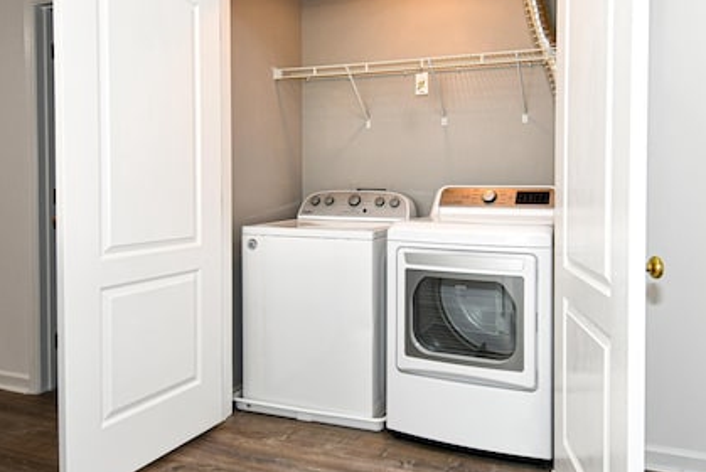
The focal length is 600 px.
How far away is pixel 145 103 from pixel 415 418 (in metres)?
1.57

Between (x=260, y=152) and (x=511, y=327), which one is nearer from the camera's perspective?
(x=511, y=327)

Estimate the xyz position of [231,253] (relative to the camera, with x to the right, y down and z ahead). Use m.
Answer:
(-0.54, 0.08, 2.69)

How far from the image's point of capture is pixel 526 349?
2.16 metres

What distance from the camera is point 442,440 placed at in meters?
2.34

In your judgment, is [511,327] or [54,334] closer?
[511,327]

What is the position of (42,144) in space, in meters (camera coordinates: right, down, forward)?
(-1.53, -0.45, 3.00)

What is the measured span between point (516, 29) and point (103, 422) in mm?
2426

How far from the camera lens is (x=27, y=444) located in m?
2.46

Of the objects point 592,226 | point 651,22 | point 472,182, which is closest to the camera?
point 592,226

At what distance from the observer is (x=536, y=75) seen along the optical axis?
2.82 metres

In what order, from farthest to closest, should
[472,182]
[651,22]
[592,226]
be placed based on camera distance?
1. [472,182]
2. [651,22]
3. [592,226]

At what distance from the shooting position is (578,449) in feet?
5.45

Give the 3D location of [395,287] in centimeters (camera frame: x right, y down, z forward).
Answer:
(17, 21, 244)

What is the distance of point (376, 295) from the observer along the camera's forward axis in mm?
2540

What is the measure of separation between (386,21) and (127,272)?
1905mm

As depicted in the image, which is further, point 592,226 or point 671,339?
point 671,339

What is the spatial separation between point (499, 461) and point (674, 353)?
75 cm

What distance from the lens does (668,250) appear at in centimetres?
209

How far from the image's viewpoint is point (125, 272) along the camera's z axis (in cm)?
207

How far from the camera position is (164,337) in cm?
227

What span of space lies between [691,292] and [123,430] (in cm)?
203

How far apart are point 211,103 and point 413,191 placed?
45.6 inches
